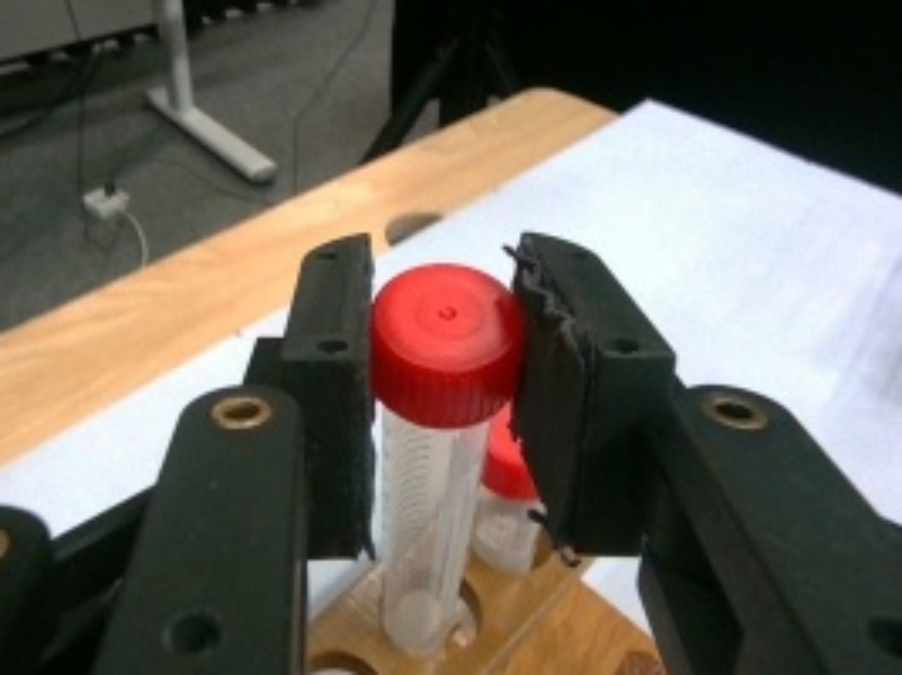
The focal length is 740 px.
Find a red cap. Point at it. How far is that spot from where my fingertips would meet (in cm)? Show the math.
Where the fingertips would meet: pixel (437, 323), depth ~ 11.4 cm
Red cap: pixel (447, 318), depth ~ 9.2 cm
Ahead = object depth - fingertip depth = 9.2 - 11.4 = -2.2 cm
Right of the fingertips ~ -0.1 cm
Down from the fingertips ~ -0.2 cm
Total distance = sqrt(ahead**2 + right**2 + down**2) = sqrt((-2.2)**2 + (-0.1)**2 + (-0.2)**2) = 2.2 cm
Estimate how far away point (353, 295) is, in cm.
8.9
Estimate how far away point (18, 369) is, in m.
0.36
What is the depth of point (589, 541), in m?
0.08
